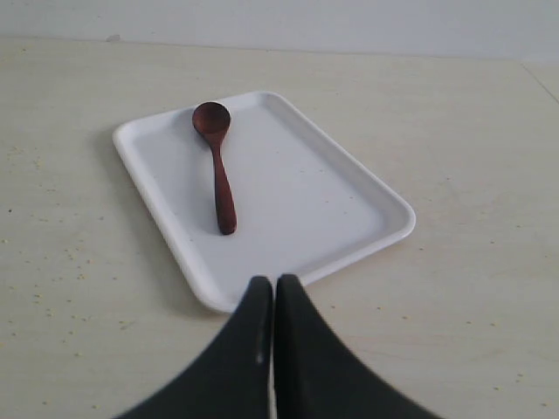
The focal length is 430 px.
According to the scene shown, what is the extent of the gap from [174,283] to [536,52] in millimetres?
613

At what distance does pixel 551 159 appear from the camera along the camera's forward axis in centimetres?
45.4

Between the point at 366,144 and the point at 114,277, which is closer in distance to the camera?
the point at 114,277

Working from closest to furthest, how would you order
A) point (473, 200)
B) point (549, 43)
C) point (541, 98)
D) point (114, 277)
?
1. point (114, 277)
2. point (473, 200)
3. point (541, 98)
4. point (549, 43)

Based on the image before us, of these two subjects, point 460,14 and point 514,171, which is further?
point 460,14

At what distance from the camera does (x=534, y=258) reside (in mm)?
348

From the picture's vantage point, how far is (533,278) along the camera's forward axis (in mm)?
332

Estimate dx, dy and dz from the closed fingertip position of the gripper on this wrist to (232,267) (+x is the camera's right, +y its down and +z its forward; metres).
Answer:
(-0.033, 0.026, 0.204)

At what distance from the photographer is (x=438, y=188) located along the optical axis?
0.408 meters

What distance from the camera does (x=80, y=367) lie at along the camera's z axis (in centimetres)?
26.3

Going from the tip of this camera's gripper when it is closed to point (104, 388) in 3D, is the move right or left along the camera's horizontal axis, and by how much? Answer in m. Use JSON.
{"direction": "left", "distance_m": 0.101}

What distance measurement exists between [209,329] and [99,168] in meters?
0.204

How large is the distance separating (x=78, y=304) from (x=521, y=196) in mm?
386

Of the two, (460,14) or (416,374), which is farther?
(460,14)

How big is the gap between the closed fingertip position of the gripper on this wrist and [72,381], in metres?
0.199

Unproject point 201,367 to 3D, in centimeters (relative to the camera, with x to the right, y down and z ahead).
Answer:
(-1.3, 3.0, 7.3)

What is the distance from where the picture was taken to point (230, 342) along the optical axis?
82 mm

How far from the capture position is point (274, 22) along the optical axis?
1.972 ft

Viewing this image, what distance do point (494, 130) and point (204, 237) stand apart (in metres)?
0.354

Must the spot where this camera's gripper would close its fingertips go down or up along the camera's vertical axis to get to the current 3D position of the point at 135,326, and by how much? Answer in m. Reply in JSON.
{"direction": "down", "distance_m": 0.057}

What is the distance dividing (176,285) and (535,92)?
52.2 centimetres

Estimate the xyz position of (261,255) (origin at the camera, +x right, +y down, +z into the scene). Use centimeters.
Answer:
(-1.2, 5.0, 33.4)

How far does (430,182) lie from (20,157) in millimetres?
390

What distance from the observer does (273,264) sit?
0.329 metres

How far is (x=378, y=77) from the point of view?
1.899ft

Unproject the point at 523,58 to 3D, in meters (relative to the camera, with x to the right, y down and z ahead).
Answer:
(0.361, -0.195, 0.637)

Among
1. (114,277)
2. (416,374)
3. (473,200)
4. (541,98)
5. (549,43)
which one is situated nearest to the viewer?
(416,374)
